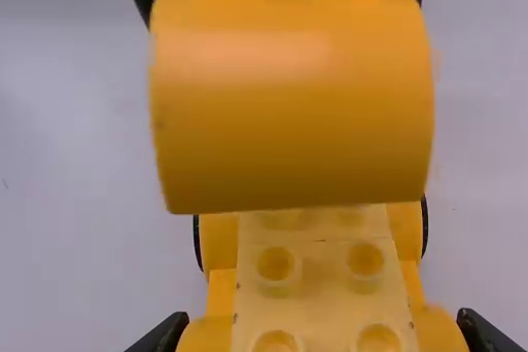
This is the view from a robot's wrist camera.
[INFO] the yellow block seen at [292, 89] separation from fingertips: 6.7 cm.
